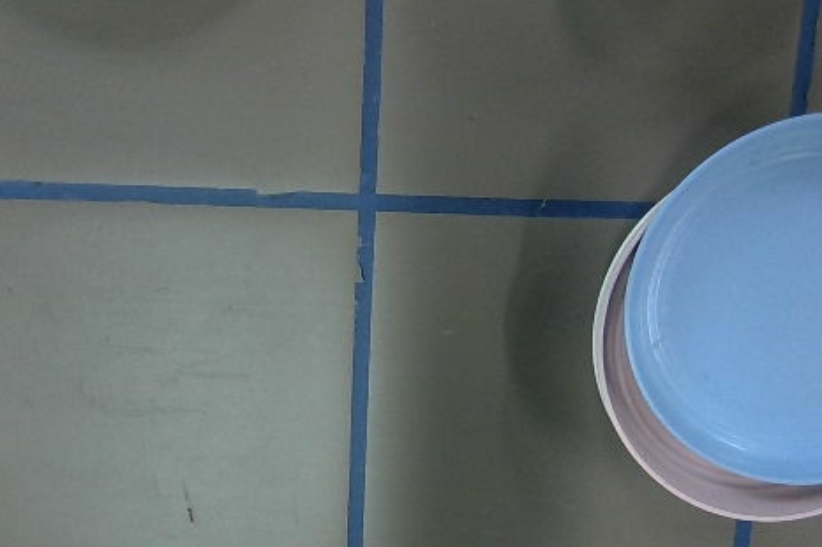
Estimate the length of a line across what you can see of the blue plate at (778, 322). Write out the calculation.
Real span ≈ 19.9 cm
Opposite edges: (778, 122), (778, 482)
Span in pixels = 482 − 122 = 360 px
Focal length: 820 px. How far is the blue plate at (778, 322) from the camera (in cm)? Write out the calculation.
Depth = focal length × real span ÷ span in pixels = 820 × 19.9 ÷ 360 = 45.3 cm
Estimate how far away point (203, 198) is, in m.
0.48
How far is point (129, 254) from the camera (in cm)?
48.6
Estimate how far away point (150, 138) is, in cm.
47.3
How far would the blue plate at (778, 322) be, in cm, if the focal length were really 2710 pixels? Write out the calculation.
Depth = focal length × real span ÷ span in pixels = 2710 × 19.9 ÷ 360 = 149.8 cm
